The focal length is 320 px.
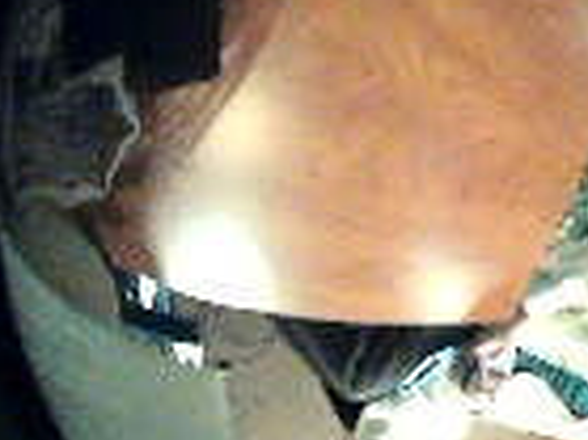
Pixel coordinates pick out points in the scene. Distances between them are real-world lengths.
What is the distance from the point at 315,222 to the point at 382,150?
94mm

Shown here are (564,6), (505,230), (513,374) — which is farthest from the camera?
(513,374)

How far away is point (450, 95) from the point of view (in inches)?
11.53

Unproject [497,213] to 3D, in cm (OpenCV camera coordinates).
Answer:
(25.3, -0.1, 37.3)

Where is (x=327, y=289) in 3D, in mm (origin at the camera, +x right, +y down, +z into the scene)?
(32, 72, 375)

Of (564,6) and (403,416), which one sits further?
(403,416)

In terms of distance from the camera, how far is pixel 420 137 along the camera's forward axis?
31.1 centimetres

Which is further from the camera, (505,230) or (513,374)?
(513,374)

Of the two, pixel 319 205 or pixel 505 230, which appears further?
pixel 505 230

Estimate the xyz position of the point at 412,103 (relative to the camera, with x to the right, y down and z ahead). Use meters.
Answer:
(0.103, -0.111, 0.294)

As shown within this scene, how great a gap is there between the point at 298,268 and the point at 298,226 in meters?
0.046

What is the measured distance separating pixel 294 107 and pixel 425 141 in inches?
5.27

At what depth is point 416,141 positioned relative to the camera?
31.3 cm

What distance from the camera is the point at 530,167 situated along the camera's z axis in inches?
13.73

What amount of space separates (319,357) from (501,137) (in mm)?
643

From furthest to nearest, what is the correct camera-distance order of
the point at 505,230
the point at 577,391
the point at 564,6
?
the point at 577,391 → the point at 505,230 → the point at 564,6

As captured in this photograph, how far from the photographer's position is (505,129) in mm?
317

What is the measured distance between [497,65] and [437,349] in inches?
26.07

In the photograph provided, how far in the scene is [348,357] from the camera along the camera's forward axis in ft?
2.485

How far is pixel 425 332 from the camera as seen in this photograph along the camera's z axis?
2.425 ft

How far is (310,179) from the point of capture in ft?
1.039

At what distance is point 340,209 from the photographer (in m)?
0.334

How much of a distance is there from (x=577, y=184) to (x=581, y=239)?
1.824 feet
